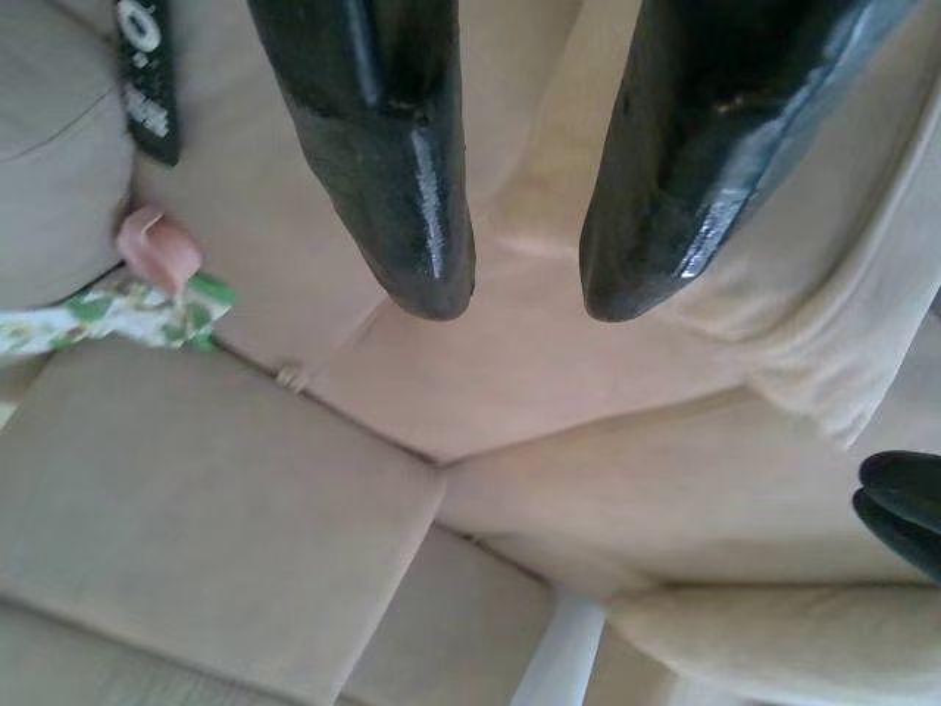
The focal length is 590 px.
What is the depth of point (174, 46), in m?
0.400
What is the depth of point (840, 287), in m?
0.236
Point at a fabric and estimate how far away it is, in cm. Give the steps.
Location: (194, 514)
Opposite edges: (153, 648), (255, 373)
Apparent size = sqrt((255 - 153)^2 + (648 - 373)^2) = 293 px
Physical size ≈ 41.1 cm
Distance from the camera = focal length * physical size / apparent size = 590 * 41.1 / 293 = 82.8 cm
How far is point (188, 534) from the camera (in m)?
0.831
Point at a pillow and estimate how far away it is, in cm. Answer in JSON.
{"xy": [66, 153], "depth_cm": 42.3}
